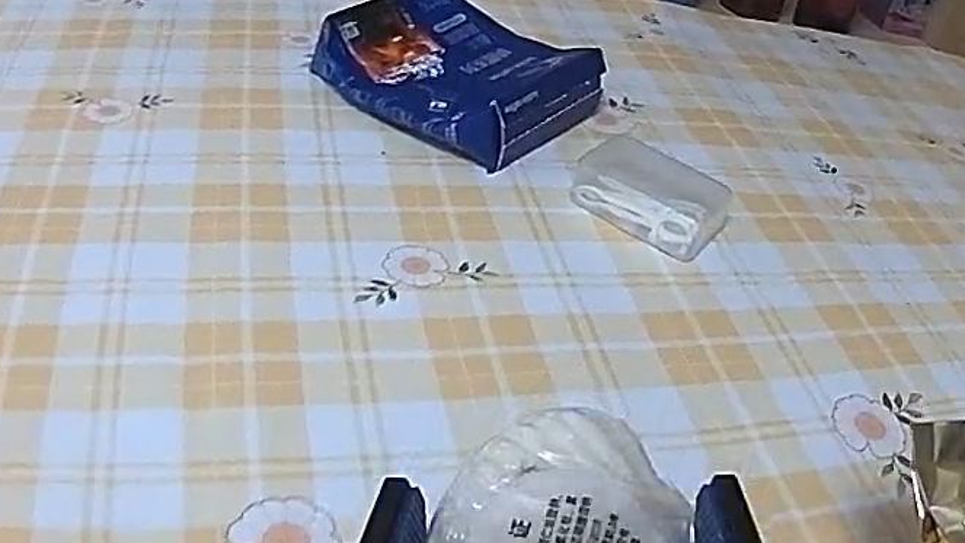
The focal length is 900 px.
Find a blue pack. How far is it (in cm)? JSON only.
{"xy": [418, 58], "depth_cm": 55.8}
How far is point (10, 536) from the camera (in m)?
0.261
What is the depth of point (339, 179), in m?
0.466
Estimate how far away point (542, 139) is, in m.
0.530
